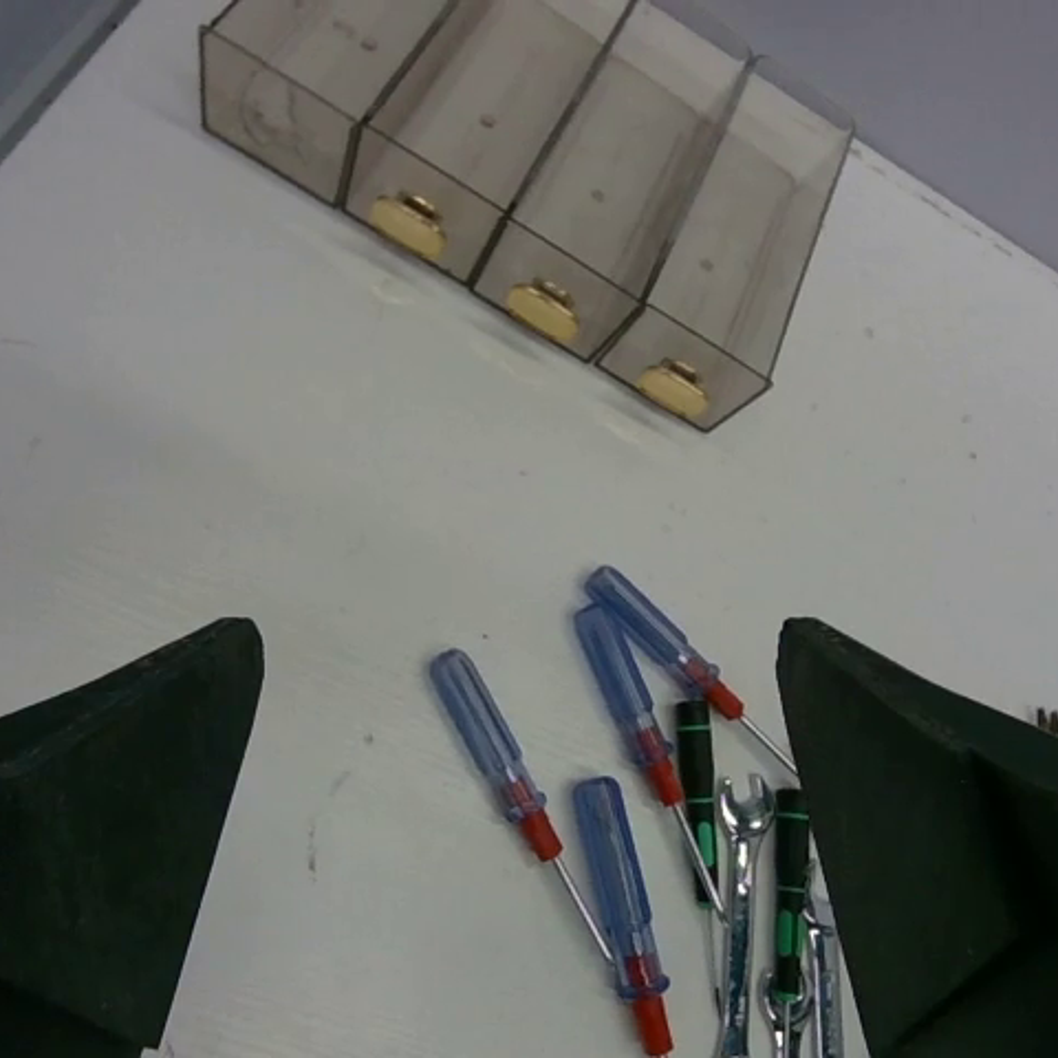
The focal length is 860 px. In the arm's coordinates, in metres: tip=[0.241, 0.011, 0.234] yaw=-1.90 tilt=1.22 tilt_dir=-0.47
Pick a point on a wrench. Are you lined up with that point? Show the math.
Wrench: at (748, 821)
Spot straight below the gripper: (336, 747)
Gap right in the image ≈ 0.205 m
Gap up in the image ≈ -0.031 m
Image right, in the arm's axes = (cos(yaw), sin(yaw)) = (cos(-1.90), sin(-1.90)) = (-0.323, -0.946)
Image up, in the arm's axes = (-sin(yaw), cos(yaw)) = (0.946, -0.323)
Move = gap right × image right + gap up × image up = 0.205 × (-0.323, -0.946) + (-0.031) × (0.946, -0.323) = (-0.096, -0.184) m
New position = tip + move = (0.241, 0.011) + (-0.096, -0.184) = (0.145, -0.173) m
Length of the move = √((-0.096)² + (-0.184)²) = 0.208 m
Lined up (within 0.02 m)? 0.208 ≥ 0.02, so no
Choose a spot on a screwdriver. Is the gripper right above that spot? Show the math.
Screwdriver: at (492, 748)
Spot straight below the gripper: (336, 747)
Gap right in the image ≈ 0.067 m
Gap up in the image ≈ 0.001 m
Image right, in the arm's axes = (cos(yaw), sin(yaw)) = (cos(-1.90), sin(-1.90)) = (-0.323, -0.946)
Image up, in the arm's axes = (-sin(yaw), cos(yaw)) = (0.946, -0.323)
Move = gap right × image right + gap up × image up = 0.067 × (-0.323, -0.946) + 0.001 × (0.946, -0.323) = (-0.021, -0.064) m
New position = tip + move = (0.241, 0.011) + (-0.021, -0.064) = (0.220, -0.053) m
Length of the move = √((-0.021)² + (-0.064)²) = 0.067 m
Lined up (within 0.02 m)? 0.067 ≥ 0.02, so no
